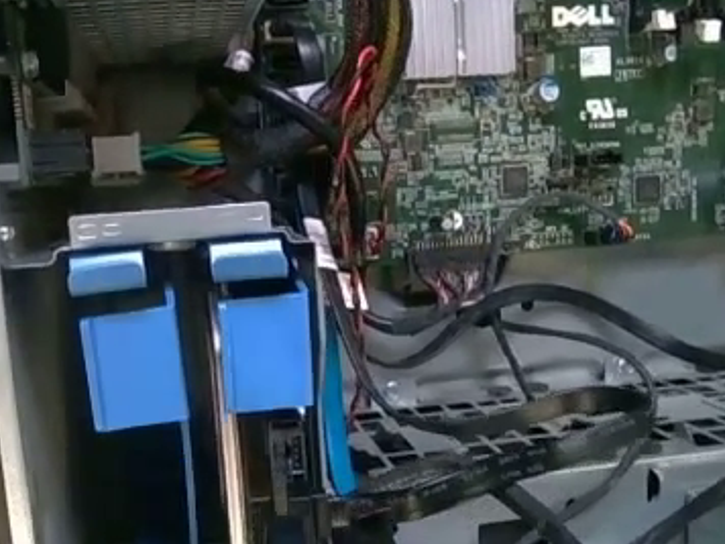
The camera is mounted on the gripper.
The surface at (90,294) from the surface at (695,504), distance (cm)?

19.7

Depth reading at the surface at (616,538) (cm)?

27.6

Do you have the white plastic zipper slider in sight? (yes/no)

no

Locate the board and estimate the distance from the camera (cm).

(569,68), 33.9 centimetres

